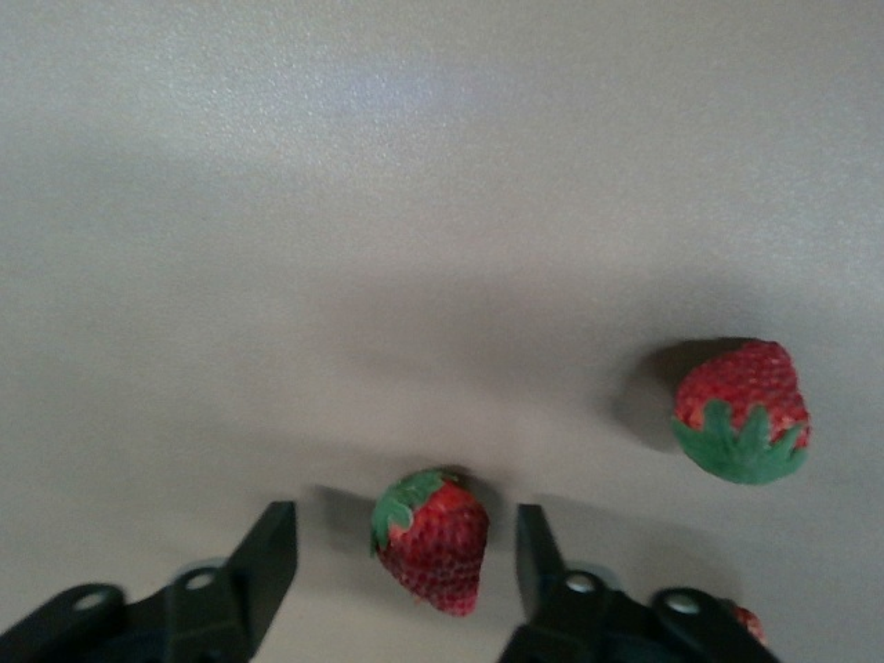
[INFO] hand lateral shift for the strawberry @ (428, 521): Right: 6 millimetres.
